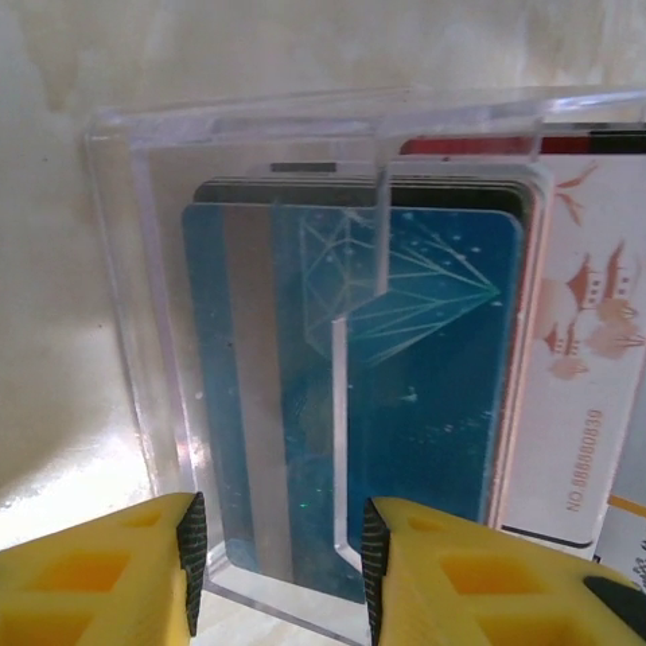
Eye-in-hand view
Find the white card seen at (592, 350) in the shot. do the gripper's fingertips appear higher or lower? The gripper's fingertips are lower in the shot.
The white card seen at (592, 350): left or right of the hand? Right, judging by the image.
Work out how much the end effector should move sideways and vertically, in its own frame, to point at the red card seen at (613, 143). The alignment correction needed for the red card seen at (613, 143) in the gripper's own frame is 5.9 cm to the right and 6.0 cm up.
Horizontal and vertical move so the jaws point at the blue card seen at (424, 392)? Correction is 2.3 cm to the right and 2.4 cm up.
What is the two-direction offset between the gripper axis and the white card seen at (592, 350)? Aligning the claw with the white card seen at (592, 350) in gripper coordinates takes 5.9 cm to the right and 2.3 cm up.
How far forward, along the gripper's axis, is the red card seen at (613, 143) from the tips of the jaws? 3.0 cm in the pointing direction.
